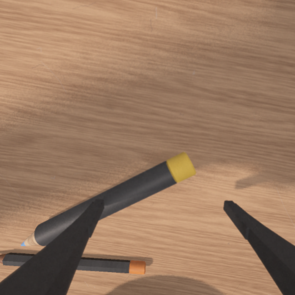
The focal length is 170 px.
1. Which is farther away in this picture, the spot at [2, 203] or the marker at [118, 197]?
the spot at [2, 203]
2. Find the depth of the pencil at [83, 265]. Measure in cm.
~13.7 cm
3. How far from the camera would you say the spot at [246, 205] is? Measure in cm.
~13.0 cm
4. what is distance of the spot at [283, 197] to the camera
Measure in cm.
~12.8 cm
5. What's the range from the camera to the spot at [271, 82]? Measure in cm.
~10.8 cm
6. The spot at [246, 205] to the marker at [118, 197], how far? Measure in cm.
~10.0 cm
7. Depth estimate for the spot at [166, 271], please. Measure in cm.
~14.7 cm
8. Please verify whether the lens is less than 30 cm from the spot at [220, 203]. True or false?
true
